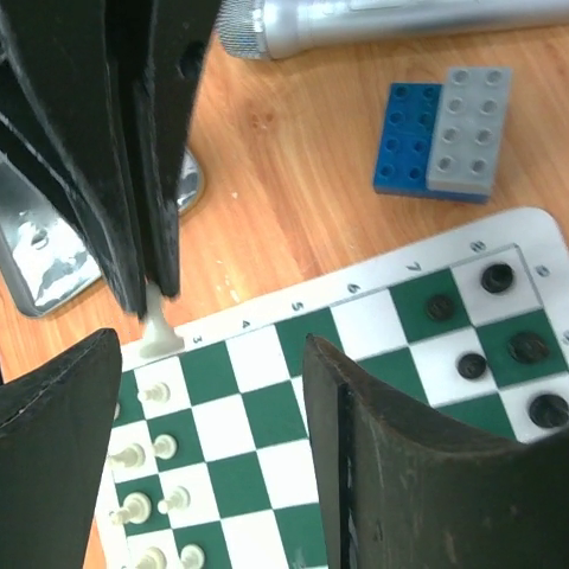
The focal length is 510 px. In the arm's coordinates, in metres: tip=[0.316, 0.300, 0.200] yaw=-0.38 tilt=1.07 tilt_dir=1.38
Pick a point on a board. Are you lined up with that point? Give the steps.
Board: at (229, 415)
Spot straight below the gripper: (321, 353)
Error right in the picture ~ -0.062 m
Error up in the picture ~ -0.040 m
Picture right, in the arm's axes = (cos(yaw), sin(yaw)) = (cos(-0.38), sin(-0.38)) = (0.929, -0.371)
Picture up, in the arm's axes = (-sin(yaw), cos(yaw)) = (0.371, 0.929)
Move = error right * picture right + error up * picture up = -0.062 * (0.929, -0.371) + (-0.040) * (0.371, 0.929) = (-0.072, -0.014) m
Goal = tip + move = (0.316, 0.300) + (-0.072, -0.014) = (0.244, 0.286) m
Length of the move = sqrt((-0.072)**2 + (-0.014)**2) = 0.073 m
Lined up (within 0.02 m)? 0.073 >= 0.02, so no
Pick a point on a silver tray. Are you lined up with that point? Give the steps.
Silver tray: at (48, 266)
Spot straight below the gripper: (321, 353)
Error right in the picture ~ -0.216 m
Error up in the picture ~ 0.072 m
Picture right, in the arm's axes = (cos(yaw), sin(yaw)) = (cos(-0.38), sin(-0.38)) = (0.929, -0.371)
Picture up, in the arm's axes = (-sin(yaw), cos(yaw)) = (0.371, 0.929)
Move = error right * picture right + error up * picture up = -0.216 * (0.929, -0.371) + 0.072 * (0.371, 0.929) = (-0.174, 0.147) m
Goal = tip + move = (0.316, 0.300) + (-0.174, 0.147) = (0.142, 0.447) m
Length of the move = sqrt((-0.174)**2 + 0.147**2) = 0.228 m
Lined up (within 0.02 m)? 0.228 >= 0.02, so no
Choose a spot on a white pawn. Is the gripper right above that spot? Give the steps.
White pawn: at (135, 512)
Spot straight below the gripper: (321, 353)
Error right in the picture ~ -0.128 m
Error up in the picture ~ -0.105 m
Picture right, in the arm's axes = (cos(yaw), sin(yaw)) = (cos(-0.38), sin(-0.38)) = (0.929, -0.371)
Picture up, in the arm's axes = (-sin(yaw), cos(yaw)) = (0.371, 0.929)
Move = error right * picture right + error up * picture up = -0.128 * (0.929, -0.371) + (-0.105) * (0.371, 0.929) = (-0.158, -0.050) m
Goal = tip + move = (0.316, 0.300) + (-0.158, -0.050) = (0.158, 0.250) m
Length of the move = sqrt((-0.158)**2 + (-0.050)**2) = 0.166 m
Lined up (within 0.02 m)? 0.166 >= 0.02, so no
